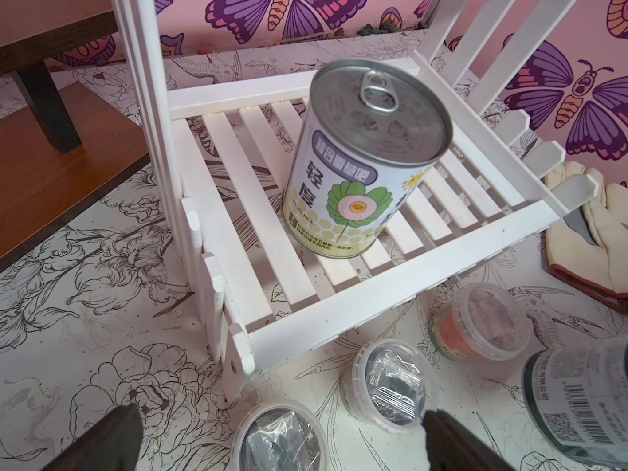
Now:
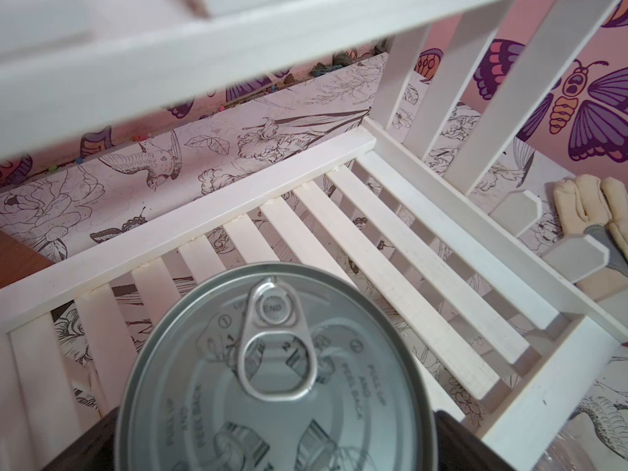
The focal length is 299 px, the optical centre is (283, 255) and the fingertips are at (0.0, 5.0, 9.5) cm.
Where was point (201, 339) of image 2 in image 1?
[341, 81]
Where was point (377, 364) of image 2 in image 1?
[427, 113]
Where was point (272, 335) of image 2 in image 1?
[376, 89]
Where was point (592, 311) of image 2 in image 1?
[546, 195]
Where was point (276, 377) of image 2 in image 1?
[380, 103]
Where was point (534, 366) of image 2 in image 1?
[501, 217]
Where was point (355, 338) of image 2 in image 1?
[416, 102]
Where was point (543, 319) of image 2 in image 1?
[514, 201]
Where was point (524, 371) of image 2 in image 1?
[494, 220]
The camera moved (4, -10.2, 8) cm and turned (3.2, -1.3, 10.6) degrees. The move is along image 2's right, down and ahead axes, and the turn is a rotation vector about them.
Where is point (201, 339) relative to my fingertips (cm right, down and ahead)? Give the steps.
Match in image 1: (341, 81)
Lens distortion: small, but non-square pixels can throw off triangulation
Depth ≈ 7.9 cm
Right of the camera = (x - centre x) · depth / focal length = (201 - 283) · 7.9 / 299 = -2.2 cm
Down from the camera = (y - centre y) · depth / focal length = (339 - 255) · 7.9 / 299 = 2.2 cm
Offset = (right, down, depth) - fingertips = (-2.2, 2.2, 7.9) - (0.0, 5.0, 9.5) = (-2.2, -2.8, -1.6) cm
Would the fingertips close on that exact spot? no
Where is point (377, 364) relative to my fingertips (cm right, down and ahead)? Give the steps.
Match in image 1: (427, 113)
Lens distortion: small, but non-square pixels can throw off triangulation
Depth ≈ 7.8 cm
Right of the camera ≈ 2.5 cm
Down from the camera ≈ 2.7 cm
Offset = (right, down, depth) - fingertips = (2.5, 2.7, 7.8) - (0.0, 5.0, 9.5) = (2.5, -2.3, -1.7) cm
Would the fingertips close on that exact spot? no
